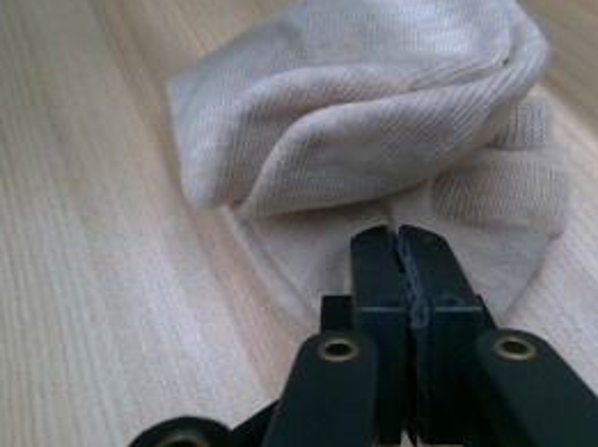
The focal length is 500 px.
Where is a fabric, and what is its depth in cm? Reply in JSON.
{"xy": [340, 113], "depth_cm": 8.2}
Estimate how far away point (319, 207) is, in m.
0.104
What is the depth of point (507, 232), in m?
0.102
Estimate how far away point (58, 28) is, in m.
0.179
